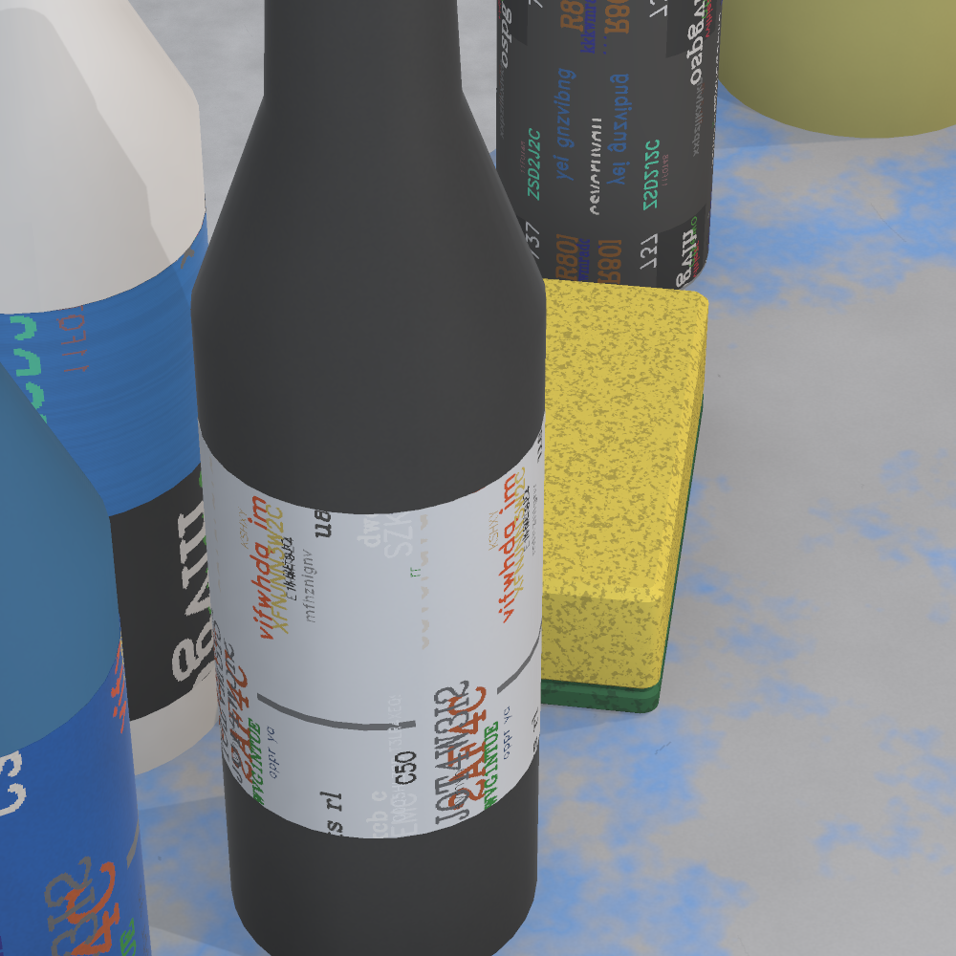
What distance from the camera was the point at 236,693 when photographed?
554mm

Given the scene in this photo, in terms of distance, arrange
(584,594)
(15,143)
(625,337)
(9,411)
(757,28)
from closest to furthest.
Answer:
(9,411) → (15,143) → (584,594) → (625,337) → (757,28)

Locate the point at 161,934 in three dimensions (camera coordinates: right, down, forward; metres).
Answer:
(-0.061, 0.088, 0.594)

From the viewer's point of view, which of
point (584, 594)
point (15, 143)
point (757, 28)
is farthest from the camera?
point (757, 28)

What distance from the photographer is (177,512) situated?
598mm

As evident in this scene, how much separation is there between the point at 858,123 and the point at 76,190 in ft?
1.071

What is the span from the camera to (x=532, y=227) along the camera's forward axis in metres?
0.744

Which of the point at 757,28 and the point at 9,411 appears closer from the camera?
the point at 9,411

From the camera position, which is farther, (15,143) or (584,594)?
(584,594)

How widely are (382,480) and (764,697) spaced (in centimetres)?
16.5

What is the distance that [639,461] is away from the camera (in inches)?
25.83

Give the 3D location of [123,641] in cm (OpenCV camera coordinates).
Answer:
(-6.9, 3.2, 60.6)

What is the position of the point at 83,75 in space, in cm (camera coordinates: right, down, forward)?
(-6.9, -7.1, 54.2)

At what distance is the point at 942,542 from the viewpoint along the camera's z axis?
0.687m

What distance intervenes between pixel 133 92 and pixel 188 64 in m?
1.764

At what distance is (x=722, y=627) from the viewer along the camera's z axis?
66.5 centimetres

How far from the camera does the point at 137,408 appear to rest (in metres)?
0.576

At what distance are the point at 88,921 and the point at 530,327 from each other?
0.395ft

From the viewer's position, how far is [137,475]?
0.585 metres

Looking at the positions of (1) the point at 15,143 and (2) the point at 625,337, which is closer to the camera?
(1) the point at 15,143

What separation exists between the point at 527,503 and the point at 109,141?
9.8 centimetres

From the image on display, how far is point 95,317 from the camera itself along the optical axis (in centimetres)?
55.8

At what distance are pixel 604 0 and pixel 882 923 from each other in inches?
8.84
